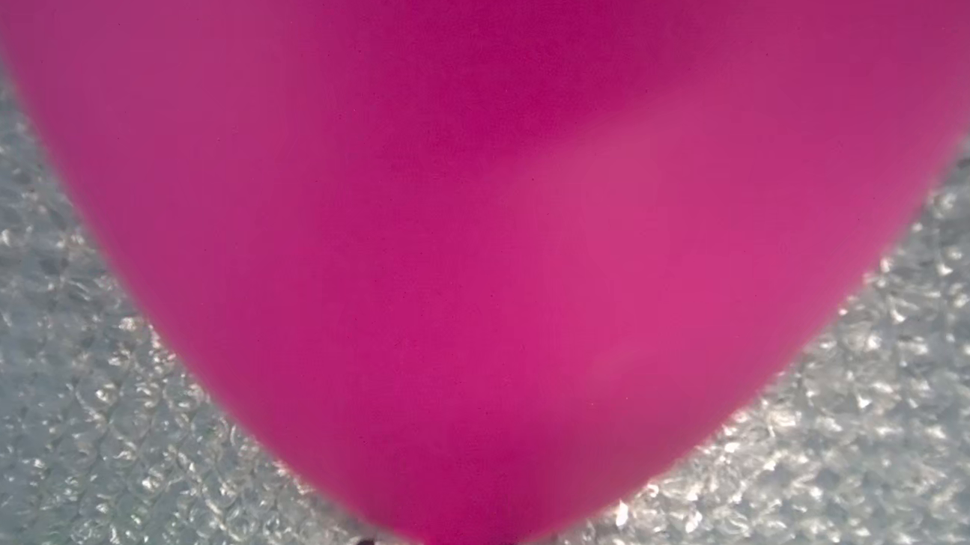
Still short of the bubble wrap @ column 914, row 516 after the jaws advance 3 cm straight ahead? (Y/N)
N
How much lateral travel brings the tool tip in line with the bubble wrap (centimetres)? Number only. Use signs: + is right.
11.0
